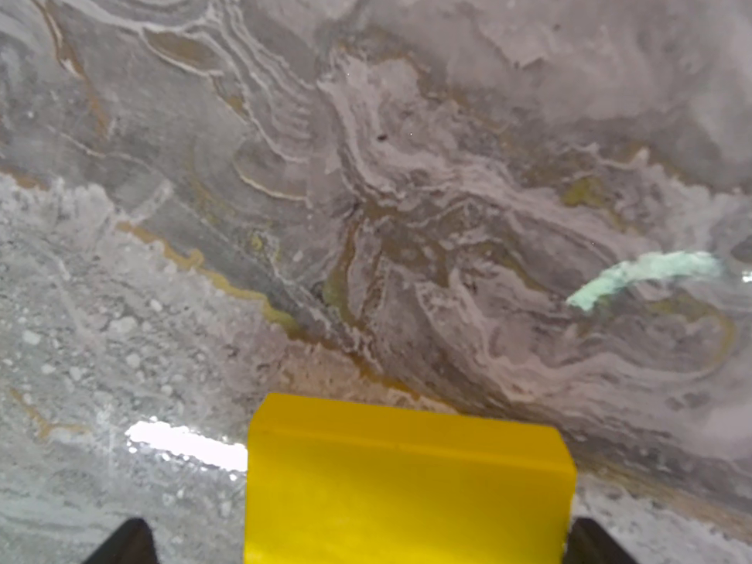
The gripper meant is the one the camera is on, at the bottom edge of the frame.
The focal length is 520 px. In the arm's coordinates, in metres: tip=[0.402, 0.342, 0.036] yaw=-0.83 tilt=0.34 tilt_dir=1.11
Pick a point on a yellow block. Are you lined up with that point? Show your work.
Yellow block: at (395, 500)
Spot straight below the gripper: (358, 538)
Error right in the picture ≈ 0.007 m
Error up in the picture ≈ 0.008 m
Picture right, in the arm's axes = (cos(yaw), sin(yaw)) = (cos(-0.83), sin(-0.83)) = (0.675, -0.738)
Picture up, in the arm's axes = (-sin(yaw), cos(yaw)) = (0.738, 0.675)
Move = error right * picture right + error up * picture up = 0.007 * (0.675, -0.738) + 0.008 * (0.738, 0.675) = (0.011, 0.000) m
New position = tip + move = (0.402, 0.342) + (0.011, 0.000) = (0.413, 0.342) m
Length of the move = sqrt(0.011^2 + 0.000^2) = 0.011 m
Lined up (within 0.02 m)? 0.011 < 0.02, so yes
